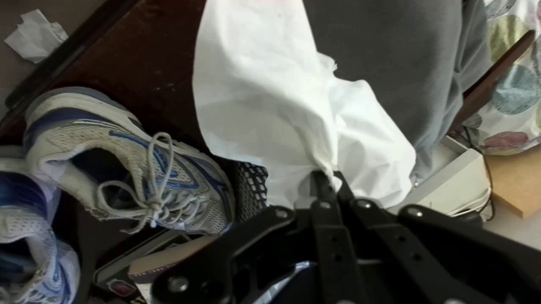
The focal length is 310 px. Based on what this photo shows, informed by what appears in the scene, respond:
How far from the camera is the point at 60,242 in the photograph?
40.5cm

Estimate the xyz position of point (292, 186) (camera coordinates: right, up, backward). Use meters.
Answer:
(0.011, -0.018, -0.171)

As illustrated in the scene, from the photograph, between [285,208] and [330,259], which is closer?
[330,259]

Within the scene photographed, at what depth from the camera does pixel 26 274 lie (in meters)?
0.336

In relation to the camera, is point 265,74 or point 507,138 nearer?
point 265,74

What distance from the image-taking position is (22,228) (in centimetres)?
29.3

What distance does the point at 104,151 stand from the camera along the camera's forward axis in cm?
32.5

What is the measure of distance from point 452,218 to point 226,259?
85 mm

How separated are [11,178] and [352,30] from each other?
0.369 m

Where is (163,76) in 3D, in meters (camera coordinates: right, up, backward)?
(-0.126, 0.089, -0.358)

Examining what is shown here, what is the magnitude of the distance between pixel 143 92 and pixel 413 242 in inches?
13.46

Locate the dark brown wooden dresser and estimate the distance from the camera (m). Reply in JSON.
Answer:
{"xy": [143, 63], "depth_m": 0.345}

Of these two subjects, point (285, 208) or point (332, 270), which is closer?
point (332, 270)

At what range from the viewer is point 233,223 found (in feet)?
1.446

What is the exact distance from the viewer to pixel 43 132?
0.876 feet

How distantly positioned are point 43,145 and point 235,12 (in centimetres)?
21.3

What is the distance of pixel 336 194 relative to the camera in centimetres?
14.0

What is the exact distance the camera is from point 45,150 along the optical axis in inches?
10.23
